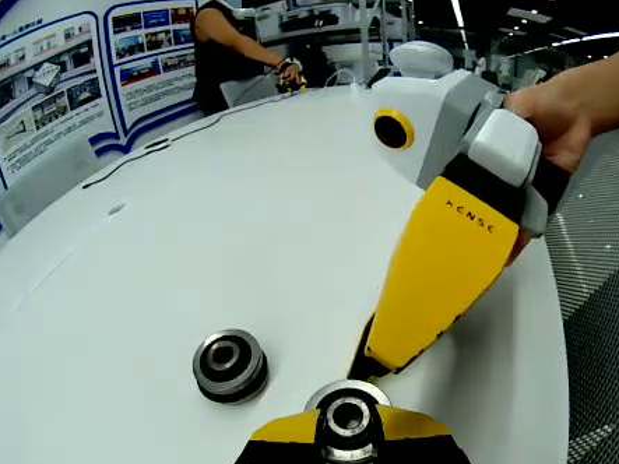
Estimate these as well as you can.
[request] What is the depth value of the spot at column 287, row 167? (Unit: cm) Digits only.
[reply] 44.0
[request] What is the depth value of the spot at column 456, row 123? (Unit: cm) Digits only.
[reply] 13.0
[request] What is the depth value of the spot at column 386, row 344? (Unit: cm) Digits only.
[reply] 9.1
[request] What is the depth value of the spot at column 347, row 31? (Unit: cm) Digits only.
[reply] 204.8
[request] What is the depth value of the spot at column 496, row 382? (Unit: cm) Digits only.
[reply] 12.4
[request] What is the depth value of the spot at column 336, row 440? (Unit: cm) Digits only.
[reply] 10.1
